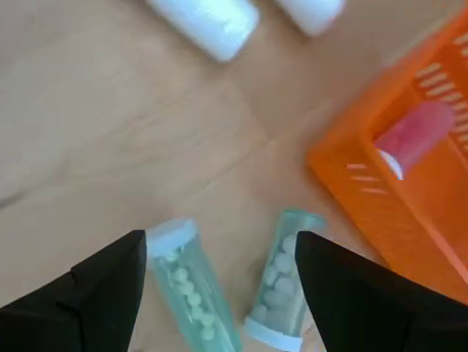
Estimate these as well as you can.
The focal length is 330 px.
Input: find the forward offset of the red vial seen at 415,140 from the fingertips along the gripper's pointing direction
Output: 110 mm
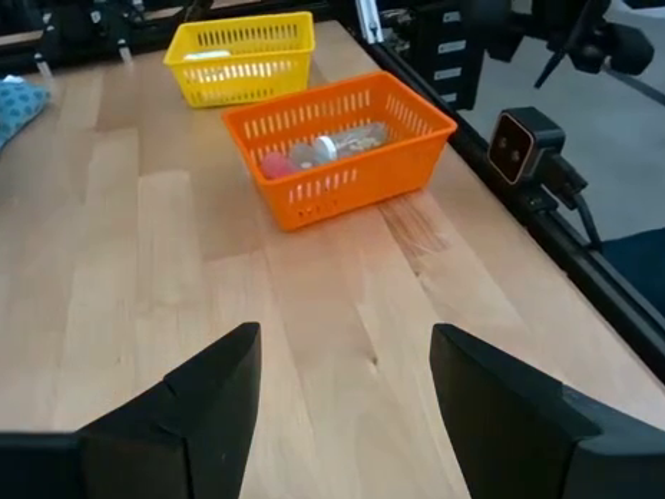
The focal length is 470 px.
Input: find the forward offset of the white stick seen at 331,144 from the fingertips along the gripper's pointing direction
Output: 317 mm
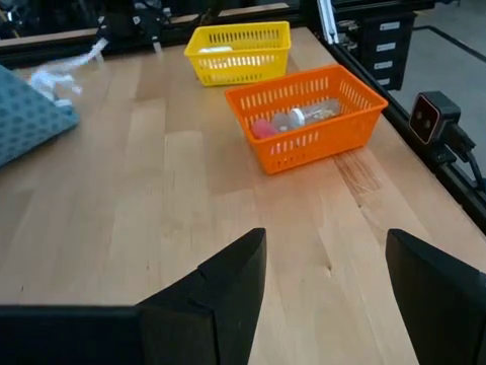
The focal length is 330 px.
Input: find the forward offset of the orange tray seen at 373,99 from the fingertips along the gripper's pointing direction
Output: 283 mm
